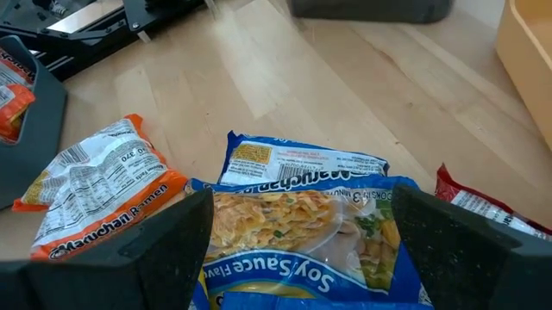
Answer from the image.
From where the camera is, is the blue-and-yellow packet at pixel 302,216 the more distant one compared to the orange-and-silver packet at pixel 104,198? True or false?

false

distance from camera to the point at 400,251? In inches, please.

5.5 in

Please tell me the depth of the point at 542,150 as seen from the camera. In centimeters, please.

20.2 cm

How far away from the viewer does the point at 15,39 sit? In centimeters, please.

34.3 cm

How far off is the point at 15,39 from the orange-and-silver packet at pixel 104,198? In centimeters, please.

27.2 cm

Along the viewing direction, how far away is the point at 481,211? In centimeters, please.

16.7 cm

